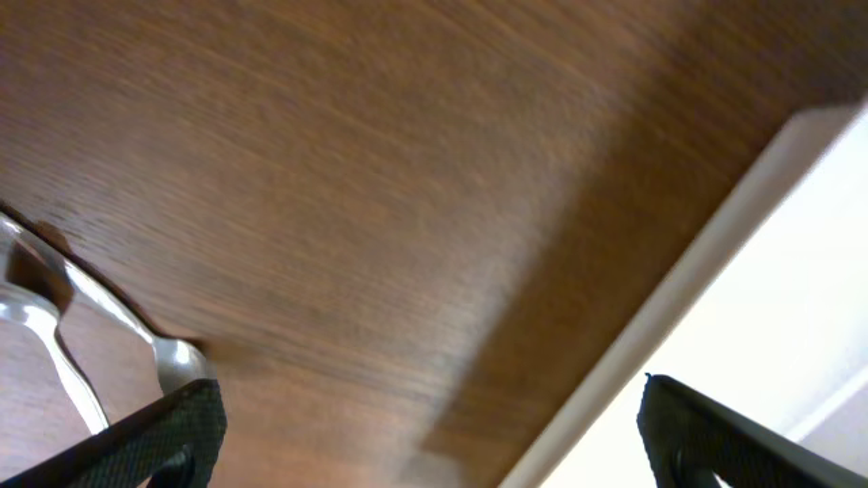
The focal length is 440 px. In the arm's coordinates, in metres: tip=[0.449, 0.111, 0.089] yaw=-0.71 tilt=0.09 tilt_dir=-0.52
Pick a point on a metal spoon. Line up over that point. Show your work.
Metal spoon: pixel (29, 311)
Where the gripper would land: (412, 228)
Gap right in the image ≈ -0.161 m
Gap up in the image ≈ -0.033 m
Image right, in the arm's axes = (cos(yaw), sin(yaw)) = (cos(-0.71), sin(-0.71)) = (0.758, -0.652)
Image up, in the arm's axes = (-sin(yaw), cos(yaw)) = (0.652, 0.758)
Move = gap right × image right + gap up × image up = -0.161 × (0.758, -0.652) + (-0.033) × (0.652, 0.758) = (-0.144, 0.080) m
New position = tip + move = (0.449, 0.111) + (-0.144, 0.080) = (0.305, 0.191) m
Distance to move = √((-0.144)² + 0.080²) = 0.165 m
Lined up already (within 0.02 m)? 0.165 ≥ 0.02, so no
